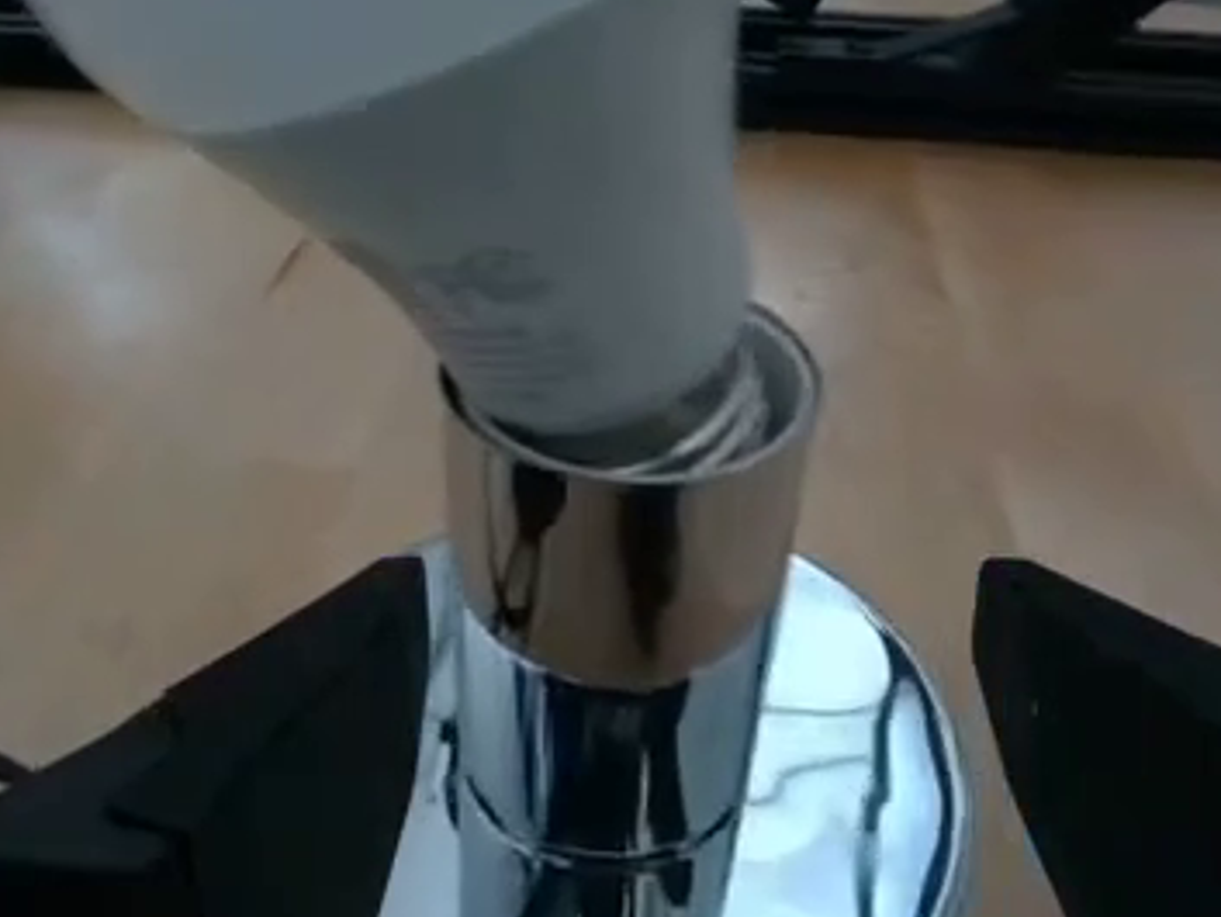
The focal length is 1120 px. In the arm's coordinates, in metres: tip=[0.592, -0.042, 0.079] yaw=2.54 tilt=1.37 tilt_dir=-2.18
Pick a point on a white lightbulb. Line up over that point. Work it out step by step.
White lightbulb: pixel (420, 22)
Spot straight below the gripper: (700, 604)
Error right in the image ≈ -0.024 m
Error up in the image ≈ -0.011 m (measured parallel to the ground, though from here the point appears above the landing spot)
Image right, in the arm's axes = (cos(yaw), sin(yaw)) = (cos(2.54), sin(2.54)) = (-0.824, 0.566)
Image up, in the arm's axes = (-sin(yaw), cos(yaw)) = (-0.566, -0.824)
Move = error right · image right + error up · image up = -0.024 · (-0.824, 0.566) + (-0.011) · (-0.566, -0.824) = (0.026, -0.005) m
Target = tip + move = (0.592, -0.042) + (0.026, -0.005) = (0.618, -0.047) m
Distance to move = √(0.026² + (-0.005)²) = 0.026 m
Lined up to begin with (within 0.02 m)? 0.026 ≥ 0.02, so no
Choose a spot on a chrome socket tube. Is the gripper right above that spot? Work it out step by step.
Chrome socket tube: pixel (624, 610)
Spot straight below the gripper: (700, 604)
Error right in the image ≈ -0.007 m
Error up in the image ≈ 0.000 m
Image right, in the arm's axes = (cos(yaw), sin(yaw)) = (cos(2.54), sin(2.54)) = (-0.824, 0.566)
Image up, in the arm's axes = (-sin(yaw), cos(yaw)) = (-0.566, -0.824)
Move = error right · image right + error up · image up = -0.007 · (-0.824, 0.566) + 0.000 · (-0.566, -0.824) = (0.006, -0.004) m
Target = tip + move = (0.592, -0.042) + (0.006, -0.004) = (0.598, -0.046) m
Distance to move = √(0.006² + (-0.004)²) = 0.007 m
Lined up (within 0.02 m)? 0.007 < 0.02, so yes
